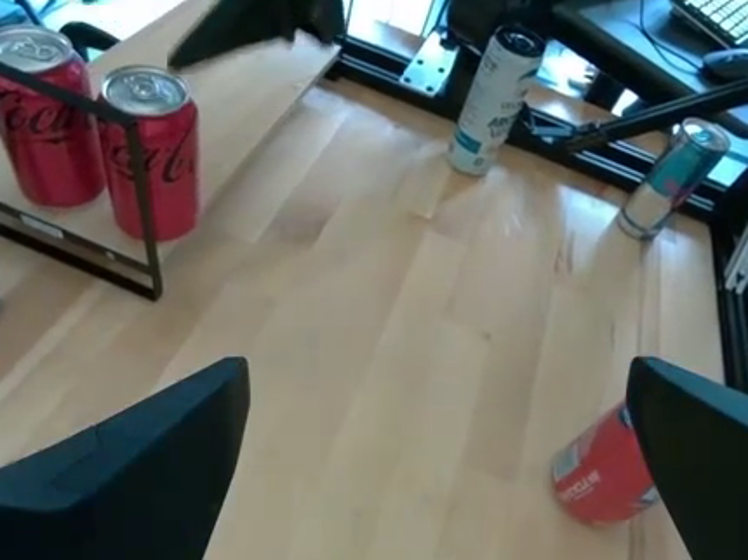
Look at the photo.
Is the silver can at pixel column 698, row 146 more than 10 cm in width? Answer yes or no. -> No.
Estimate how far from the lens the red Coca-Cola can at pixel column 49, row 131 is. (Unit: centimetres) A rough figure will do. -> 38 cm.
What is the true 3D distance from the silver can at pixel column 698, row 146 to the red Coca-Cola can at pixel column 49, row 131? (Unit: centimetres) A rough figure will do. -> 58 cm.
